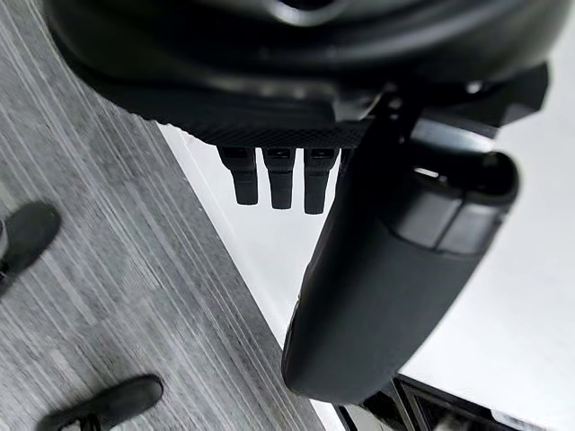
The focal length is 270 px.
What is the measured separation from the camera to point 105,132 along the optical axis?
1.651 ft

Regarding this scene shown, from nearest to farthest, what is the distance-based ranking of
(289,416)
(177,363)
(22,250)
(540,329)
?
(540,329) < (22,250) < (177,363) < (289,416)

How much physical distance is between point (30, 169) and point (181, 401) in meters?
0.511

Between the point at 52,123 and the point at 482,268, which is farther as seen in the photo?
the point at 52,123

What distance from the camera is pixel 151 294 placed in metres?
0.527

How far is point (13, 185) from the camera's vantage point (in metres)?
0.432

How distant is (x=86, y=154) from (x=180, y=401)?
0.512 meters

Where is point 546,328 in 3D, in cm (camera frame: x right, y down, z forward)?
(16.2, 6.6, 17.1)

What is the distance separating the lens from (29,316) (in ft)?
1.421

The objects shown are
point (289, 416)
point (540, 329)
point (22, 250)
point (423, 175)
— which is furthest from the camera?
point (289, 416)

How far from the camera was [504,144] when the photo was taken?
5.55 inches

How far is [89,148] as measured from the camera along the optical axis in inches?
19.26

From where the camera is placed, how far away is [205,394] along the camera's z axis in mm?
566

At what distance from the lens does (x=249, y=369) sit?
62.0 centimetres

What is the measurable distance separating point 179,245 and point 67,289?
0.635ft

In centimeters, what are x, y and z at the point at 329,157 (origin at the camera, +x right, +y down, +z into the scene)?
(1.4, -3.1, 11.8)

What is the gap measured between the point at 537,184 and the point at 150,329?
60.8 cm

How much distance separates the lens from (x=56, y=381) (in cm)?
44.4

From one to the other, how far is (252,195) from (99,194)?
1.551ft

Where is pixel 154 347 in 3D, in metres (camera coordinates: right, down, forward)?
(-0.283, 0.236, 0.524)

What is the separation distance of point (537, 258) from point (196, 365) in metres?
0.605

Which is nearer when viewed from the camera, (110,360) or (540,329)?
(540,329)

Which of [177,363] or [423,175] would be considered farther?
[177,363]
